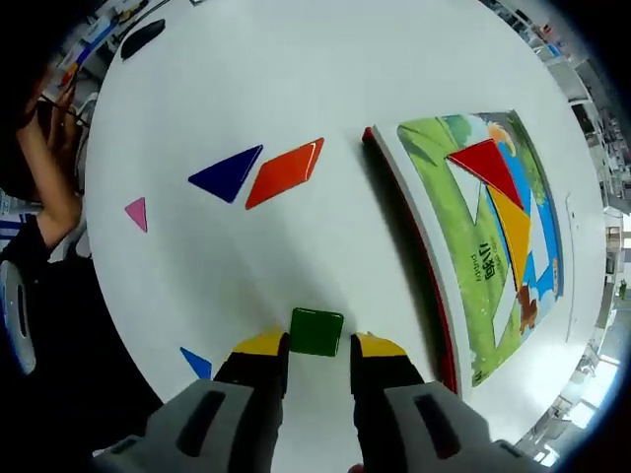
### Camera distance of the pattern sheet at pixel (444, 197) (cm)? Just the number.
10.1

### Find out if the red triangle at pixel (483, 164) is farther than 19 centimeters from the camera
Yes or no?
No.

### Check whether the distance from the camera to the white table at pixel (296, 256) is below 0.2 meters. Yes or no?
Yes.

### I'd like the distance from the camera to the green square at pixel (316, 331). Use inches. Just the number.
4.8

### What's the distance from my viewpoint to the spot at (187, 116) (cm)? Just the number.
12.4

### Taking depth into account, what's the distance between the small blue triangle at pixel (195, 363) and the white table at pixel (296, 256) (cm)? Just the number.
12.2

